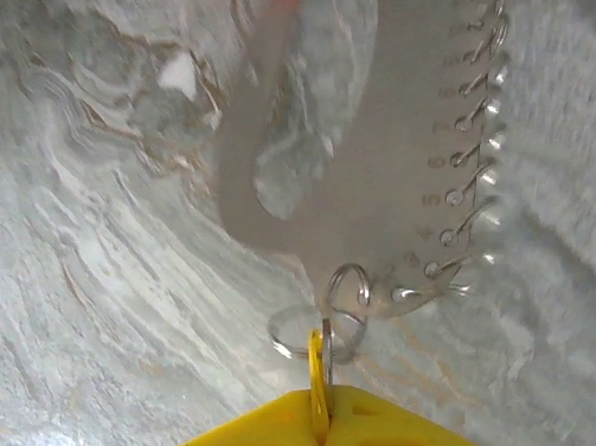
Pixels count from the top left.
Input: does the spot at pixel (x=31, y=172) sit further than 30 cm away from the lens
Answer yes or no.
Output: No.
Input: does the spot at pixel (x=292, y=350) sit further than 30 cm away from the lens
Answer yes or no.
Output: No.
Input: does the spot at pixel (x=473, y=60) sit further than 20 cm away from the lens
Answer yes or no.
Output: No.
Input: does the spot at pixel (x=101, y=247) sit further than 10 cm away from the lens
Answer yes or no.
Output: Yes.
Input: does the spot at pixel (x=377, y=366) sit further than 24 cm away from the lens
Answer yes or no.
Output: No.
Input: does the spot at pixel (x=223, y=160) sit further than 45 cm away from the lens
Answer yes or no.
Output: No.
